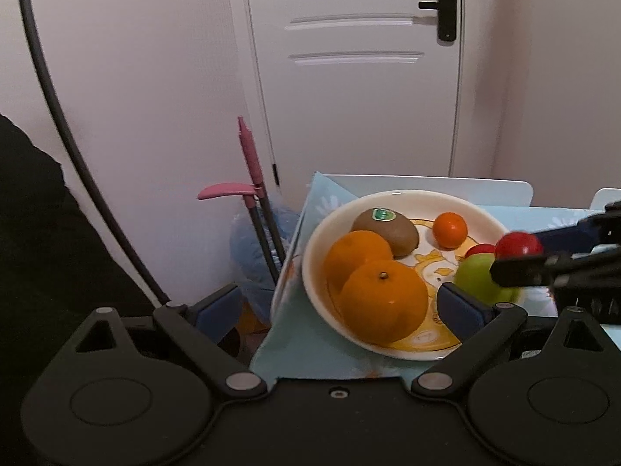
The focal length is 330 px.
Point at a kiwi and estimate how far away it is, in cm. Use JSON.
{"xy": [400, 233], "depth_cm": 30.1}
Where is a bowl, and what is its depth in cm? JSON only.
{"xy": [431, 341], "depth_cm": 23.9}
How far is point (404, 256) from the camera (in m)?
0.318
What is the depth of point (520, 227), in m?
0.344
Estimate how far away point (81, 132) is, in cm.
45.9
